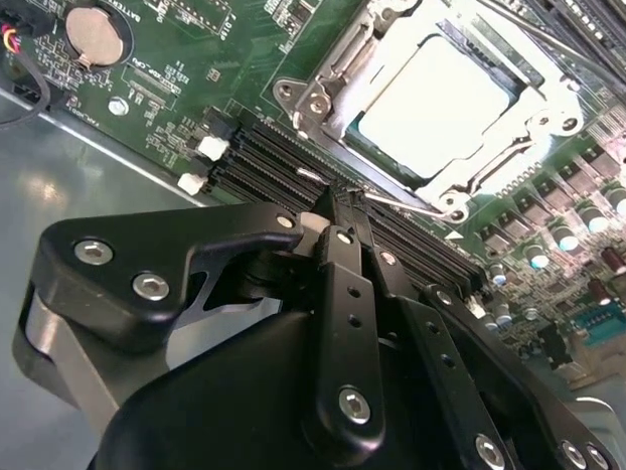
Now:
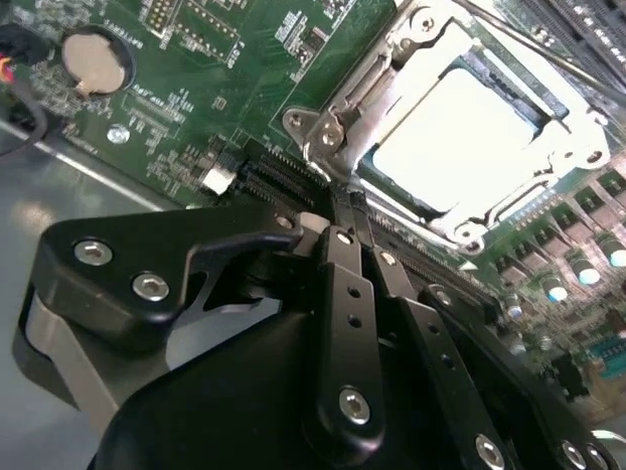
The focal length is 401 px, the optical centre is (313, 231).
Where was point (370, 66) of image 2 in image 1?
[354, 36]
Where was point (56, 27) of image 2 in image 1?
[59, 2]
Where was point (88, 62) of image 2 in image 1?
[89, 35]
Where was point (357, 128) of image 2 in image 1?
[343, 97]
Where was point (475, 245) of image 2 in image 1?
[460, 213]
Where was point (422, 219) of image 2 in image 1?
[407, 188]
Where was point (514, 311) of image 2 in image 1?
[499, 279]
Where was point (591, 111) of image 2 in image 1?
[565, 79]
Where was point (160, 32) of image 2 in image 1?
[157, 6]
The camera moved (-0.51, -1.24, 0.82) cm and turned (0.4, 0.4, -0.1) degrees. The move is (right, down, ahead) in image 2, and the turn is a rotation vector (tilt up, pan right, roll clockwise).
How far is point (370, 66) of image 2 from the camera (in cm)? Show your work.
In image 1: (354, 36)
Lens distortion: small
Without the rotation = (354, 36) rotated by (-0.4, -0.4, 0.1) degrees = (351, 40)
Shift in y = 40 - 66 = -26 px
Pixels from centre = 40 - 231 = -191 px
Depth = (focal length * move down - pixels from centre * move ahead) / shift = (401 * (-1.24) - (-191) * 0.82) / (-26) = (-497.24 - (-156.62)) / (-26) = -340.62 / (-26) = 13.1 cm
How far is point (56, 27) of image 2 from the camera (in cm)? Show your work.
In image 1: (59, 2)
Lens distortion: small
Without the rotation = (59, 2) rotated by (-0.4, -0.4, 0.1) degrees = (56, 4)
Shift in y = 4 - 27 = -23 px
Pixels from centre = 4 - 231 = -227 px
Depth = (focal length * move down - pixels from centre * move ahead) / shift = (401 * (-1.24) - (-227) * 0.82) / (-23) = (-497.24 - (-186.14)) / (-23) = -311.1 / (-23) = 13.5 cm
